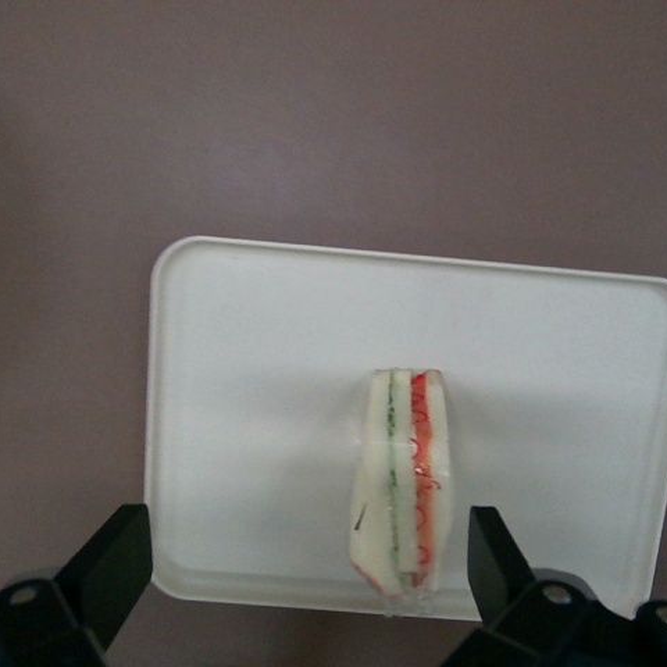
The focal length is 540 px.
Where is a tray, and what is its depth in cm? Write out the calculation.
Location: (253, 377)
Edges: (398, 613), (428, 257)
Apparent size = sqrt((428 - 398)^2 + (613 - 257)^2) = 357 px
Real size: about 26.8 cm
Distance = focal length * real size / apparent size = 540 * 26.8 / 357 = 40.5 cm
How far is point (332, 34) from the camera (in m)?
0.356
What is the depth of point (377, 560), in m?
0.352
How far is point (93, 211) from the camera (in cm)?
37.0
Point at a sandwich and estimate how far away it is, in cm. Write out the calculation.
Location: (407, 485)
Edges: (396, 597), (409, 369)
Apparent size = sqrt((409 - 396)^2 + (597 - 369)^2) = 228 px
Real size: about 15.1 cm
Distance = focal length * real size / apparent size = 540 * 15.1 / 228 = 35.8 cm
